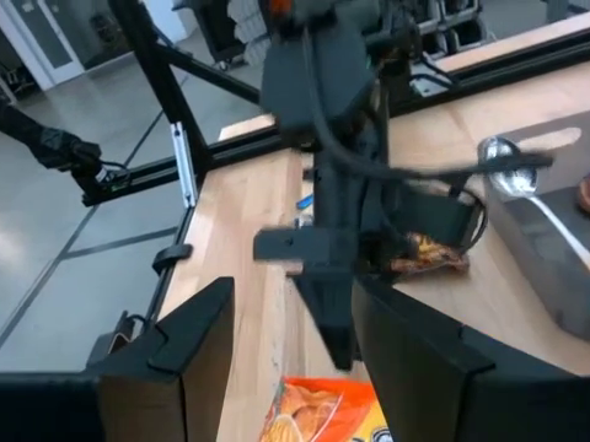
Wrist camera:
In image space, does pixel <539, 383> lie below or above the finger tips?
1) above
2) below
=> 2
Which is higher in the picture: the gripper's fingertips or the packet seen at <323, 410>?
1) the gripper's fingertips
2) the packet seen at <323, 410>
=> 1
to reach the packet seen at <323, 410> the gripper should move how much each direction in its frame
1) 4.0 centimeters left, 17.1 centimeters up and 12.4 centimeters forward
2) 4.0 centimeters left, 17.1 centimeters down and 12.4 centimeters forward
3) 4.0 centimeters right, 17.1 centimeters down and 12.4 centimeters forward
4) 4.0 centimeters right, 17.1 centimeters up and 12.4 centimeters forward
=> 3
